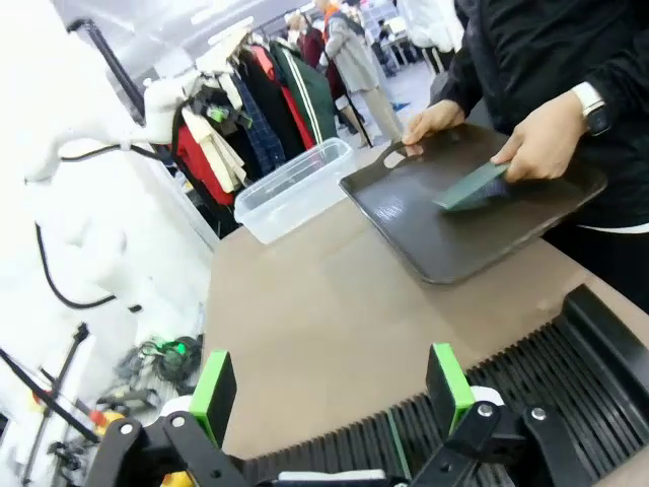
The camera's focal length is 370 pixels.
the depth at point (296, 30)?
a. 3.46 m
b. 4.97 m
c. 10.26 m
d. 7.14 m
a

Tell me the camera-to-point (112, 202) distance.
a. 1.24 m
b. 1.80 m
b

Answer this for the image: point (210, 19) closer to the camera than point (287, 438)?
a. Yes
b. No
b

